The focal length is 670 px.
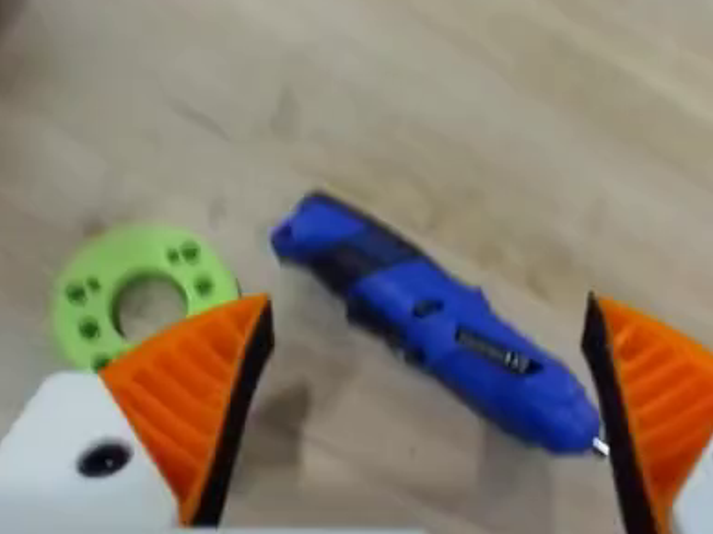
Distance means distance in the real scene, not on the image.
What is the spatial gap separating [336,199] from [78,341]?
142 mm

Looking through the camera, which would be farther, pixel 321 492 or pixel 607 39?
pixel 607 39

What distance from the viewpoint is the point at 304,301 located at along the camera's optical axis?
36.4 centimetres

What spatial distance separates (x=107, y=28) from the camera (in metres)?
0.39

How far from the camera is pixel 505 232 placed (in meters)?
0.38

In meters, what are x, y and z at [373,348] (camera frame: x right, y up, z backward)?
(0.009, -0.044, -0.360)

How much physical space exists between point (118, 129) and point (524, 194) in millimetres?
228

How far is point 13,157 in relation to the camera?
366mm

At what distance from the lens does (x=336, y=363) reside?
35.8 centimetres

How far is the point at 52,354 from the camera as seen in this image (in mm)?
349

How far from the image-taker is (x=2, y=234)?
0.36 m

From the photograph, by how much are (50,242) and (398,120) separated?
0.647 feet

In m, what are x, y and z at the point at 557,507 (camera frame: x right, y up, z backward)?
(0.106, -0.127, -0.347)

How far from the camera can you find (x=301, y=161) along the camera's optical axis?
38.1 cm

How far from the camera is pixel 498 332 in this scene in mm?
322

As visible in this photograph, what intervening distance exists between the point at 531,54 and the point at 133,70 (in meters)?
0.23

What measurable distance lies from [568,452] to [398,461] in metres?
0.09

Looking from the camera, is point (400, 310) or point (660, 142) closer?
point (400, 310)

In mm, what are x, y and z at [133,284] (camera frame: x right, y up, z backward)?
(-112, -9, -351)

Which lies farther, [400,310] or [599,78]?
[599,78]

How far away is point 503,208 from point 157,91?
20.5 cm
